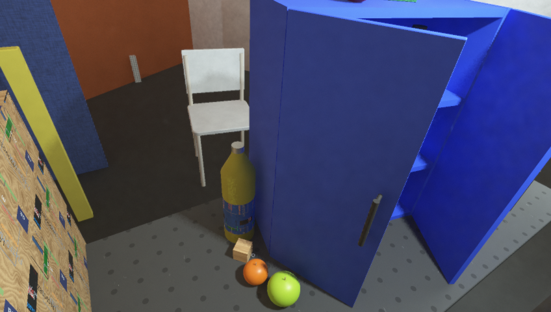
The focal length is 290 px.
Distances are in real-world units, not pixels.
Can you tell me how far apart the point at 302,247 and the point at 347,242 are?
0.136 m

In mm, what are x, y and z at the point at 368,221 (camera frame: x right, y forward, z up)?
(160, 496, -113)

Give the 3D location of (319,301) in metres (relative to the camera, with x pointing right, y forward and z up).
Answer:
(0.107, 0.703, -0.356)

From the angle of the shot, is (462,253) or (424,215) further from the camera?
(424,215)

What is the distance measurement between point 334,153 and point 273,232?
318 millimetres

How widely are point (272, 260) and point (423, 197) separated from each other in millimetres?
502

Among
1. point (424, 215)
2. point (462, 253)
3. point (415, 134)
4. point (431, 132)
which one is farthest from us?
point (424, 215)

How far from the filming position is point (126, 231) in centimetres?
83.8

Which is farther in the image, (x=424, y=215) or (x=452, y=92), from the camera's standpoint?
(x=424, y=215)

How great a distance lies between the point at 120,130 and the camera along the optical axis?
2.630 m

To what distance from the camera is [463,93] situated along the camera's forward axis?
0.714 metres

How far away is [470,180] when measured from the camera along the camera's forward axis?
694 millimetres

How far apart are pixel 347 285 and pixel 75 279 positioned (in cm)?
59.0

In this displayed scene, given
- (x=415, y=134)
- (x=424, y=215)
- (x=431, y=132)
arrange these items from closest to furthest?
(x=415, y=134) → (x=431, y=132) → (x=424, y=215)

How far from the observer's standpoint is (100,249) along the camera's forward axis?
2.574ft

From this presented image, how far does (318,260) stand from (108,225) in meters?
1.558

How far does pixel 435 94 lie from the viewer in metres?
0.378

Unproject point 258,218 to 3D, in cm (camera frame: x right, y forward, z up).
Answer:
(-4.9, 85.9, -18.5)

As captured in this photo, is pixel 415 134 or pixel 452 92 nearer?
pixel 415 134

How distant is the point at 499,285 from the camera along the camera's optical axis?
62.36 inches

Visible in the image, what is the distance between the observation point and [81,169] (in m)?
2.103

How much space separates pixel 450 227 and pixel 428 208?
10.7 cm

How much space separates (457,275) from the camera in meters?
0.738
